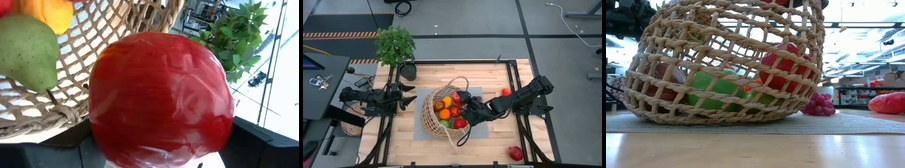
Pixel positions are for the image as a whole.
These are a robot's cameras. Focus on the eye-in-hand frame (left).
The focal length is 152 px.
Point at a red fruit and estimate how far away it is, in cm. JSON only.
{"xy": [159, 97], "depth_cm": 6.2}
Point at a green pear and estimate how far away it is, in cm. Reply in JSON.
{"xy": [26, 51], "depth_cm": 16.4}
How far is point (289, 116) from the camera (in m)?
2.737
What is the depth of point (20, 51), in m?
0.161
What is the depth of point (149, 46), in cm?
7.0
